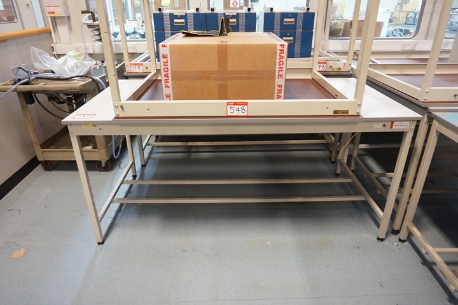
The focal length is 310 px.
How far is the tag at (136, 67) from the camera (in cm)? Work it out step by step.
Edges: (129, 67), (143, 67)
True size ≈ 11.0 cm
Size in the image = 143 − 129 = 14 px
Distance = focal length × true size ÷ size in the image = 310 × 11.0 ÷ 14 = 243.6 cm
